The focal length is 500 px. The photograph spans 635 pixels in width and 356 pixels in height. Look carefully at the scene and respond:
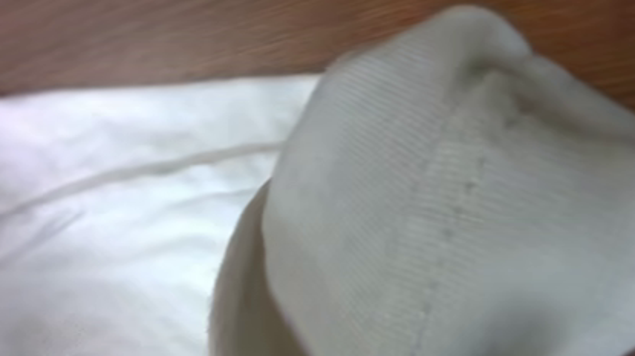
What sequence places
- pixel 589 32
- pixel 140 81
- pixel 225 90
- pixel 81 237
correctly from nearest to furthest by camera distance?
1. pixel 589 32
2. pixel 225 90
3. pixel 140 81
4. pixel 81 237

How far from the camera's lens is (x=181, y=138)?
0.258 m

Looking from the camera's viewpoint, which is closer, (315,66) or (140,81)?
(315,66)

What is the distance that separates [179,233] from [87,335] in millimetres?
98

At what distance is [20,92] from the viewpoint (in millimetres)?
298

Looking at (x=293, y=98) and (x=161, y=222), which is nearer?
(x=293, y=98)

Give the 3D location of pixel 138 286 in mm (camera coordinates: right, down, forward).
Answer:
(-97, 60, 284)

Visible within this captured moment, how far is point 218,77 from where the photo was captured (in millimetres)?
244

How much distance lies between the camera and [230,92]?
9.56 inches

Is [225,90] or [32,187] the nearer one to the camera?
[225,90]

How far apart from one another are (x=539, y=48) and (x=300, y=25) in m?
0.102

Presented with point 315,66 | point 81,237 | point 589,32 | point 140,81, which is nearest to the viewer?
point 589,32

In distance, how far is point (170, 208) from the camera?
267 mm

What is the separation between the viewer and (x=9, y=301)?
12.98 inches

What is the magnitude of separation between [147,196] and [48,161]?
69 millimetres

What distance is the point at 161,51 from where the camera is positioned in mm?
256

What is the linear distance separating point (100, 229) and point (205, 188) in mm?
76

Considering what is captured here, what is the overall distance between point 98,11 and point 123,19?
0.62 inches

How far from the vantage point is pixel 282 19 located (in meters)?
0.227

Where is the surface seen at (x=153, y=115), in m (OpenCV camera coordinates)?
(-0.081, -0.031, 0.263)

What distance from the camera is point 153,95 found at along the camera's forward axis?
26.1 centimetres

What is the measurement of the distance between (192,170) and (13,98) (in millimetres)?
122

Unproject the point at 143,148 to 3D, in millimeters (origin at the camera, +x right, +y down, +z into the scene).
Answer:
(-88, -15, 269)
